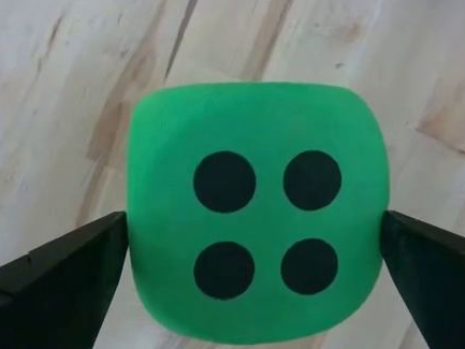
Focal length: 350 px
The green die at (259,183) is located 2.0 centimeters from the end effector's fingertips.
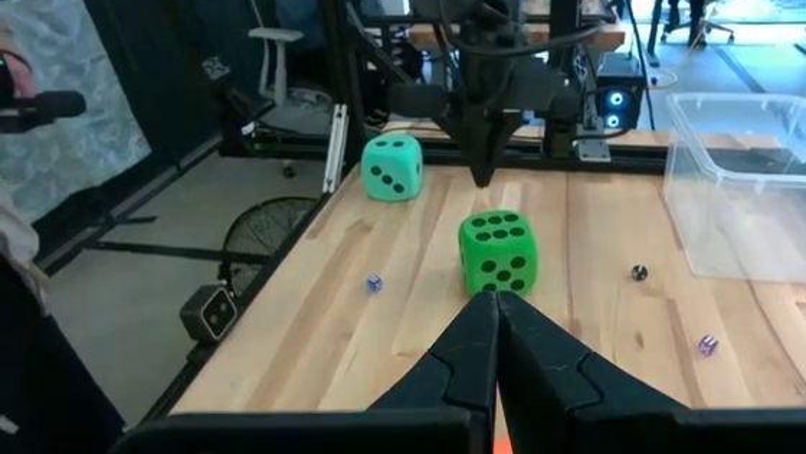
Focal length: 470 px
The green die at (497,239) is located 40.5 centimeters from the end effector's fingertips.
